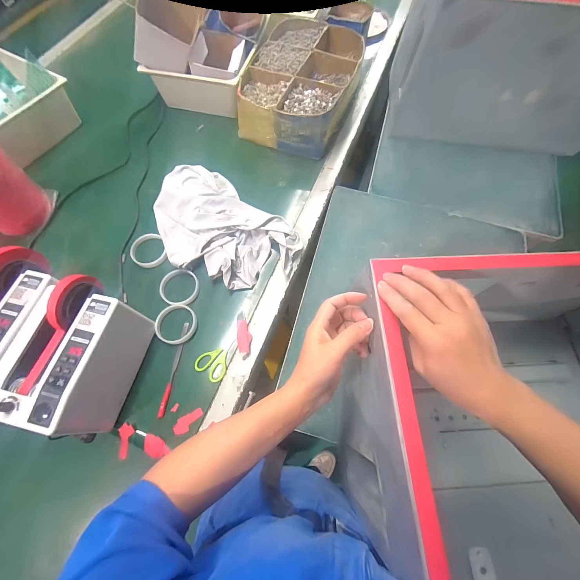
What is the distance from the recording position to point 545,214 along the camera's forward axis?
693 millimetres

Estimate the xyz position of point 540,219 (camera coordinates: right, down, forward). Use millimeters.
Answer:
(635, -180, 692)

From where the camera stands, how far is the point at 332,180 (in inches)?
28.37

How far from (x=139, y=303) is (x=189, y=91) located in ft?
2.08

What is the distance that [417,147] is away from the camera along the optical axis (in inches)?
30.20

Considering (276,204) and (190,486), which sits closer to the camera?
(190,486)

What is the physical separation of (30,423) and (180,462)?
0.931 ft

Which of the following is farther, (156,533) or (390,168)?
(390,168)

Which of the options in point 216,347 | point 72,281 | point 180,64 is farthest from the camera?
point 180,64

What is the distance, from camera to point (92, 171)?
0.75 metres

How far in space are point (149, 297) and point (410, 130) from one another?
0.82 m

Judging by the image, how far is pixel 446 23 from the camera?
1.872ft

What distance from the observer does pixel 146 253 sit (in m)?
0.64

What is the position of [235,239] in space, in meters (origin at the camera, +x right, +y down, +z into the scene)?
(-0.124, -0.116, 0.621)

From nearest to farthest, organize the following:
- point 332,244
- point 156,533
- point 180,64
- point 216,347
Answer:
1. point 156,533
2. point 216,347
3. point 332,244
4. point 180,64

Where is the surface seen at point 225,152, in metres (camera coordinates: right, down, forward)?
(-0.185, -0.397, 0.788)

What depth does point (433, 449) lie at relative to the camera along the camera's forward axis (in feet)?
1.67

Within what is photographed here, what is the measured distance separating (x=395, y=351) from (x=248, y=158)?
0.72 metres

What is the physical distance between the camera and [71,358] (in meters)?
0.42

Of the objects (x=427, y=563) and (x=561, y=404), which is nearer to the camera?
(x=427, y=563)

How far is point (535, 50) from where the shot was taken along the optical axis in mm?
588

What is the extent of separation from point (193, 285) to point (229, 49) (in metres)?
0.72

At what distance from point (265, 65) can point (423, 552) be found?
3.219 feet
